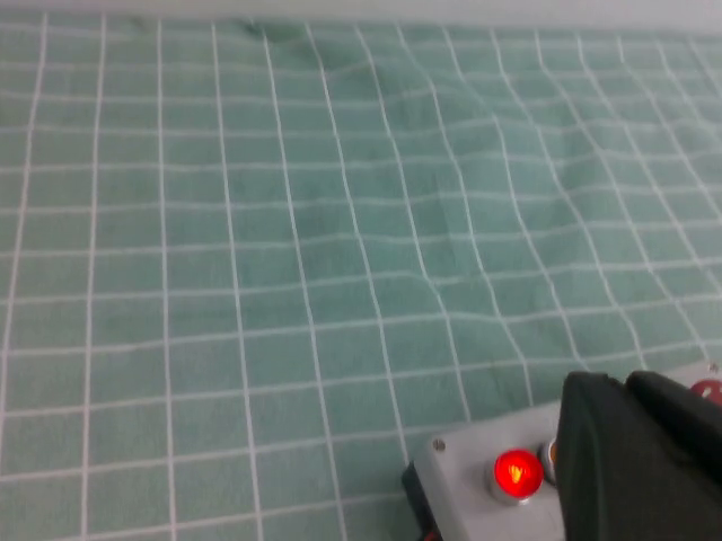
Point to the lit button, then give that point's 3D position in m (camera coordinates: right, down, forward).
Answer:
(517,472), at (0.083, 0.098, 0.347)

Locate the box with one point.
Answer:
(455, 477)

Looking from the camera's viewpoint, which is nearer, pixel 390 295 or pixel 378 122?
pixel 390 295

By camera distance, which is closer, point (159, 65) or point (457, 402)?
point (457, 402)

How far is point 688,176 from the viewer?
23.99 inches

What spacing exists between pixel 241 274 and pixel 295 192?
8.9 centimetres

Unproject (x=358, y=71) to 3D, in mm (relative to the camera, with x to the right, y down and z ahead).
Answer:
(4, -189, 624)

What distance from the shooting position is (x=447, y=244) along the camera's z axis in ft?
1.730

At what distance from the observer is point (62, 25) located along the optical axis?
602mm

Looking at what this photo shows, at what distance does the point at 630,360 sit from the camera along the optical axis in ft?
1.602

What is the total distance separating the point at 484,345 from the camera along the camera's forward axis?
47.9cm

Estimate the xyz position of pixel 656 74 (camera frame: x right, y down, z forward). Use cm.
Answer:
(30.1, -20.4, 68.7)

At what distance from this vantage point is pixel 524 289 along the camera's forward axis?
51.3 centimetres

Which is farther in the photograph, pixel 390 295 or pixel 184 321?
pixel 390 295

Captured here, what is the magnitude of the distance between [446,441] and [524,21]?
19.52 inches

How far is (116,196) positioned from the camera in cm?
50.8

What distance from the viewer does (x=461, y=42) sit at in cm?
67.2

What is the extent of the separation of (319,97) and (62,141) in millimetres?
214

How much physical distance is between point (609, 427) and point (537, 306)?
423mm
